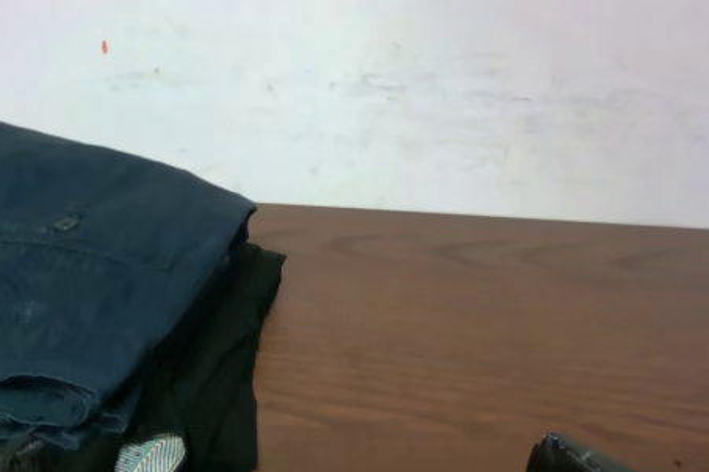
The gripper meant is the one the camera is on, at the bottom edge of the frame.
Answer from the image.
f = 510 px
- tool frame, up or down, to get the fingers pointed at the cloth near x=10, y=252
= down
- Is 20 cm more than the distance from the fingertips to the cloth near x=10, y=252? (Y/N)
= N
